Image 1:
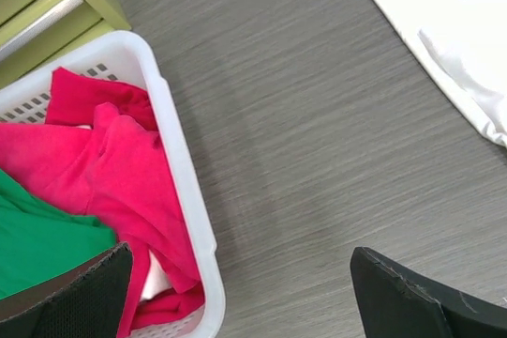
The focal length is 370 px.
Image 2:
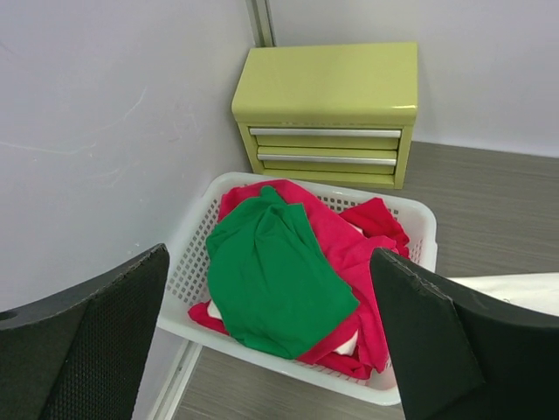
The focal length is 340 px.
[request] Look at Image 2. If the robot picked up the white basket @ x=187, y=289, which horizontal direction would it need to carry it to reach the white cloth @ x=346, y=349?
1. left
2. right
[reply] 2. right
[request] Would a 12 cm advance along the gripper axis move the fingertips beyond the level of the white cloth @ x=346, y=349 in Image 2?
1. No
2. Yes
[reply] 2. Yes
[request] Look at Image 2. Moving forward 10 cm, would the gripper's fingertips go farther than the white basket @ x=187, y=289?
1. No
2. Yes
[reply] 1. No
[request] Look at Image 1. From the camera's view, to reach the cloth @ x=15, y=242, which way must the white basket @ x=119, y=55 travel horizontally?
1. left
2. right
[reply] 1. left
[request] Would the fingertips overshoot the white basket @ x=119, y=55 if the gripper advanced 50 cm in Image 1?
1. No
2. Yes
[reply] 2. Yes
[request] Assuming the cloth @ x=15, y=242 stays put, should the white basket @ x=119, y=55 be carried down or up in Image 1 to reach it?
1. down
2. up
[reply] 1. down
